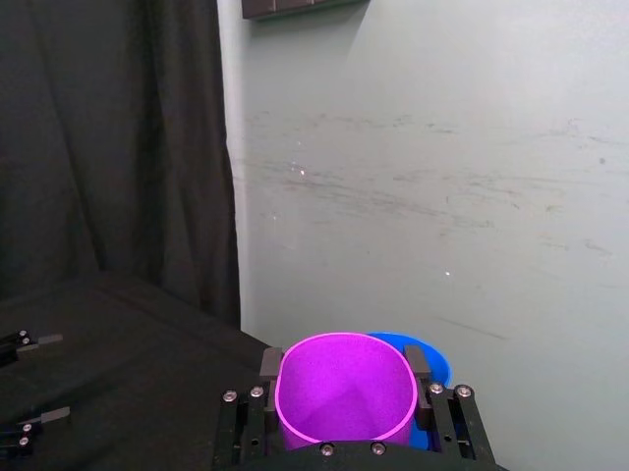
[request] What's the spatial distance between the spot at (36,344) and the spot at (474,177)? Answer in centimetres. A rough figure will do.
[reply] 58 centimetres.
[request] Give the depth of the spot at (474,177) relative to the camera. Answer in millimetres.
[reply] 594 millimetres.
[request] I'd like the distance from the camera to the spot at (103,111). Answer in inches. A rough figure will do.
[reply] 28 inches.
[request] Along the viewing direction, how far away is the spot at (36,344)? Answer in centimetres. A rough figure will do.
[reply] 34 centimetres.
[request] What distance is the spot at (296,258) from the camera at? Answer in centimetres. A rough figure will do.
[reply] 89 centimetres.
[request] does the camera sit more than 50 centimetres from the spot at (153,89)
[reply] Yes.
